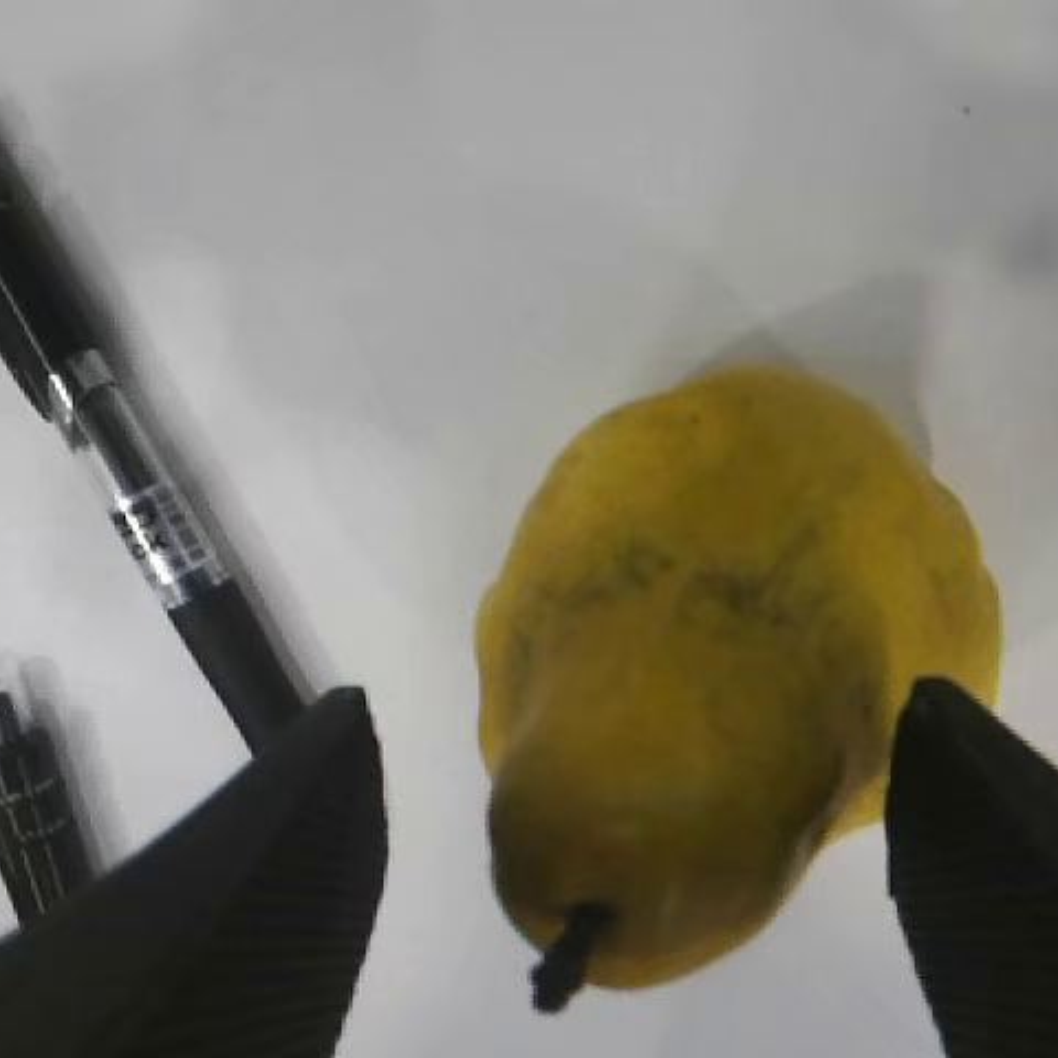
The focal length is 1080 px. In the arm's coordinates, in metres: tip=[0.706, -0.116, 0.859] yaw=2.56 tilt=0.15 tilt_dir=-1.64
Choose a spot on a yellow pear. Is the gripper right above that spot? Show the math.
Yellow pear: pixel (735, 640)
Where the gripper would land: (628, 713)
Offset right in the picture ≈ 0.012 m
Offset up in the picture ≈ 0.009 m
Picture right, in the arm's axes = (cos(yaw), sin(yaw)) = (cos(2.56), sin(2.56)) = (-0.836, 0.549)
Picture up, in the arm's axes = (-sin(yaw), cos(yaw)) = (-0.549, -0.836)
Move = offset right · picture right + offset up · picture up = 0.012 · (-0.836, 0.549) + 0.009 · (-0.549, -0.836) = (-0.015, -0.001) m
Goal = tip + move = (0.706, -0.116) + (-0.015, -0.001) = (0.691, -0.117) m
Distance to move = √((-0.015)² + (-0.001)²) = 0.015 m
Lined up (within 0.02 m)? 0.015 < 0.02, so yes
